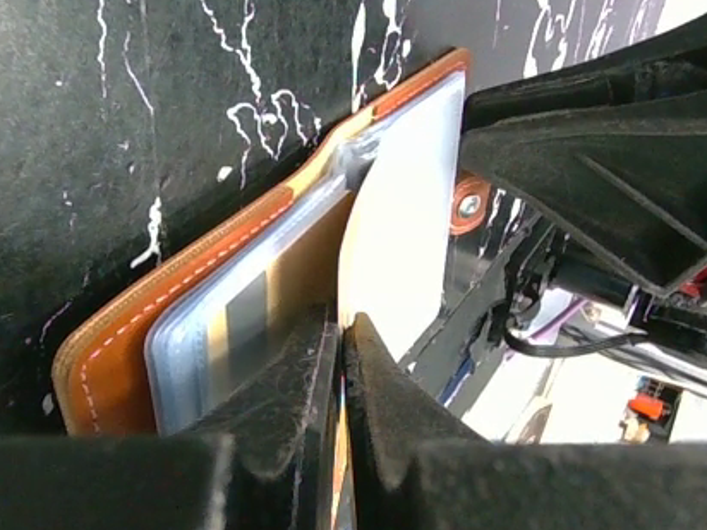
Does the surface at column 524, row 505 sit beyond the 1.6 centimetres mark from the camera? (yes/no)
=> Yes
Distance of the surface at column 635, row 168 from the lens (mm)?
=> Around 197 millimetres
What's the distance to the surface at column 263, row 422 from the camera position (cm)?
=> Around 8.8 centimetres
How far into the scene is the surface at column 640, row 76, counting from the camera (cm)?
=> Around 20.0 centimetres
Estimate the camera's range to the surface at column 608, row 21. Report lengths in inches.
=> Around 15.4 inches
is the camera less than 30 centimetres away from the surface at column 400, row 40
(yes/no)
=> Yes
